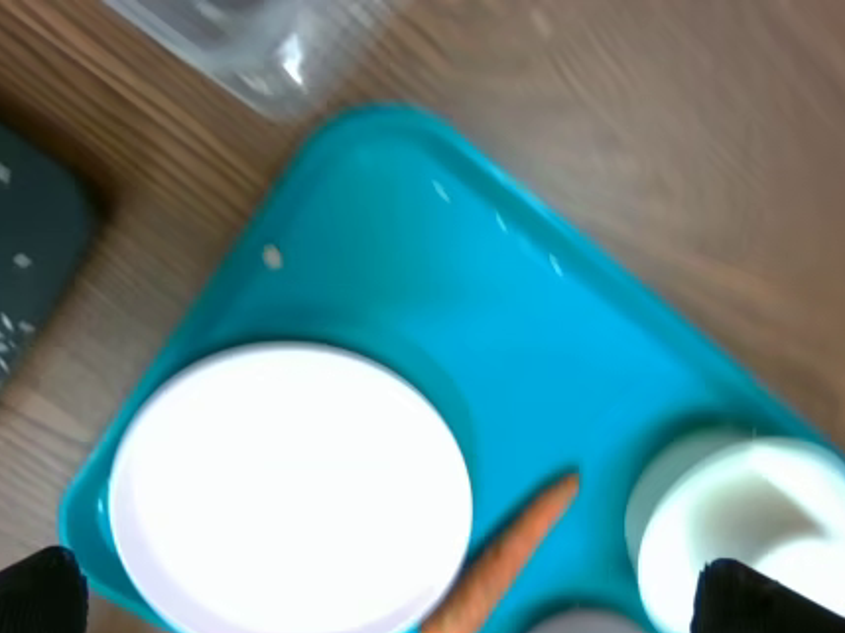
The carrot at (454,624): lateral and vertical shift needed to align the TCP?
3.5 cm to the right, then 21.4 cm down
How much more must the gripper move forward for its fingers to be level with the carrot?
About 18.0 cm
